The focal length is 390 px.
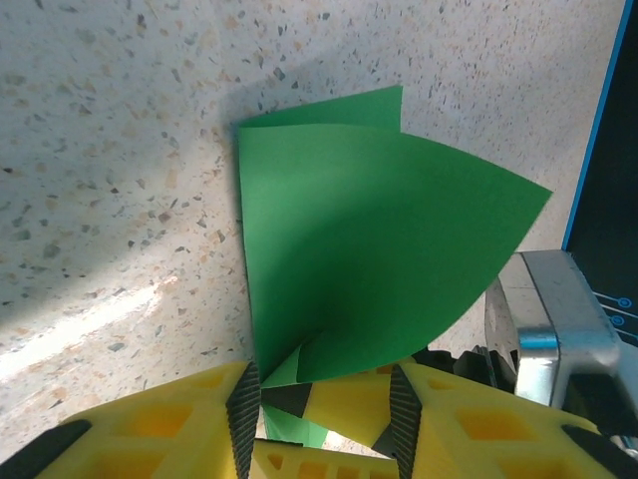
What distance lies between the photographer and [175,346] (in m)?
0.13

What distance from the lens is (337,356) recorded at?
0.15 metres

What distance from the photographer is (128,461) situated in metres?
0.06

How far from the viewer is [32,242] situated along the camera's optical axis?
0.297 feet

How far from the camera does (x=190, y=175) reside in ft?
0.38

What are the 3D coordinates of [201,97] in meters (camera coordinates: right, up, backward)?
(-0.033, 0.040, -0.110)

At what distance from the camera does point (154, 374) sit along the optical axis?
4.93 inches

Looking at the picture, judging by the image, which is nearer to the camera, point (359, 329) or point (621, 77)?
point (359, 329)

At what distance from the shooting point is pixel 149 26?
95 millimetres

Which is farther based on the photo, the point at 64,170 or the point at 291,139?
the point at 291,139

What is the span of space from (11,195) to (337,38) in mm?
112

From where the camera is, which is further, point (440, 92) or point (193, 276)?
point (440, 92)

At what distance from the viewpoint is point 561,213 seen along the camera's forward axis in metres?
0.49

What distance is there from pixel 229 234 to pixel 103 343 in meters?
0.05

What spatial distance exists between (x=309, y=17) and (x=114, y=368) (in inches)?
4.99

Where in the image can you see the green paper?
(380, 259)

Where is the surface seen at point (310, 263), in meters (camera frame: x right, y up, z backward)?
(-0.003, -0.010, -0.150)
